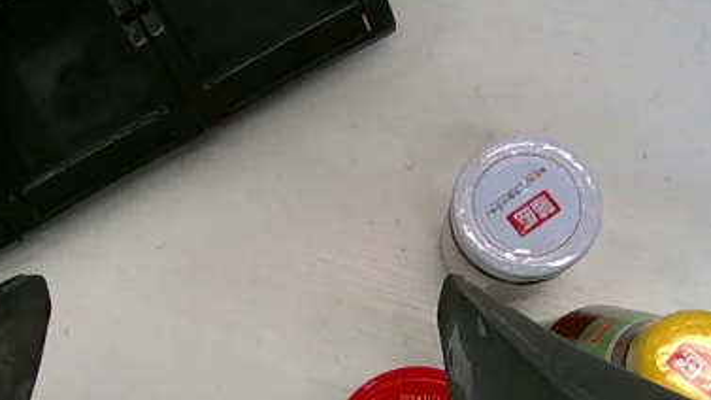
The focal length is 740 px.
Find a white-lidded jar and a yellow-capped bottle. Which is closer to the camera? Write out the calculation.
White-lidded jar: pixel (521, 214), depth ≈ 30.7 cm
Yellow-capped bottle: pixel (696, 359), depth ≈ 19.8 cm
Comparison: 19.8 < 30.7
Closer to the camera: yellow-capped bottle
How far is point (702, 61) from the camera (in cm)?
40.3
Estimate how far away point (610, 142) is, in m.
0.402
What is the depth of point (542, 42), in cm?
42.0
